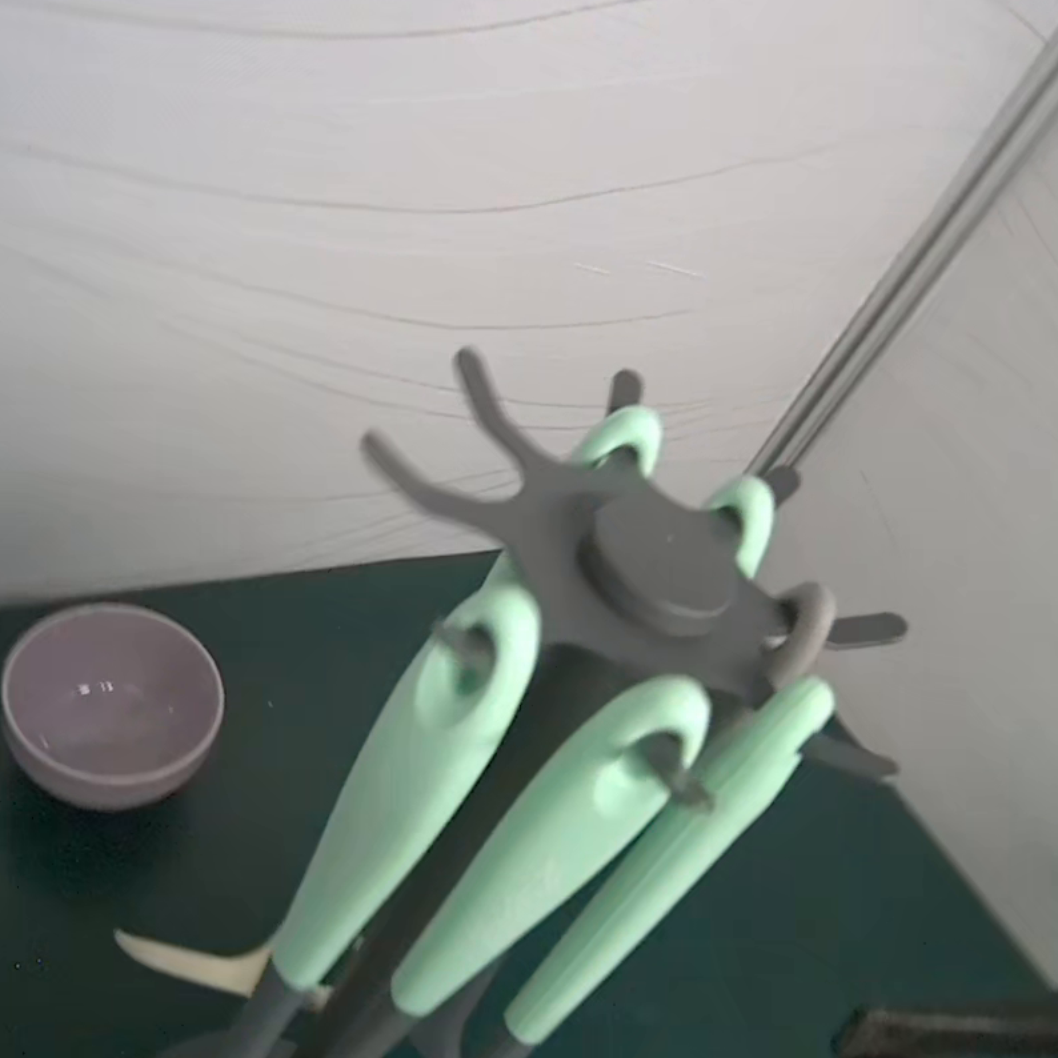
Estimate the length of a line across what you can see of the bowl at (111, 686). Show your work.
Physical size ≈ 11.9 cm
Edges: (113, 604), (113, 809)
Size in the image = 809 - 604 = 205 px
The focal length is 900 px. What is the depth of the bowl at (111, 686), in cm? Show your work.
Distance from the camera = focal length × physical size / size in the image = 900 × 11.9 / 205 = 52.2 cm
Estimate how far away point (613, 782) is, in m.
0.141
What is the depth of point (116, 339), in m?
0.480
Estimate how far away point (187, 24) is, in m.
0.394
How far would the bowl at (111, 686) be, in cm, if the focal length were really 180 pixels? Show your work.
Distance from the camera = focal length × physical size / size in the image = 180 × 11.9 / 205 = 10.4 cm
